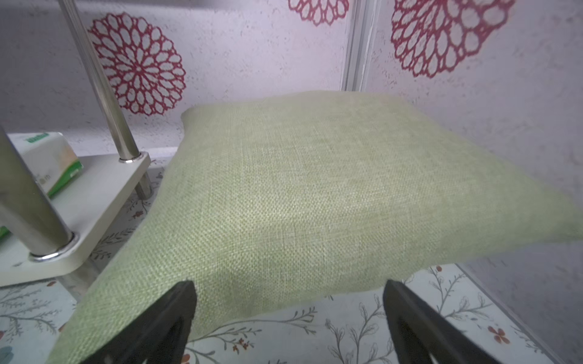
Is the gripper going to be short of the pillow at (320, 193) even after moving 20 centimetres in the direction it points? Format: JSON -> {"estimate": false}
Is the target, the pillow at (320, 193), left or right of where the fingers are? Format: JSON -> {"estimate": "right"}
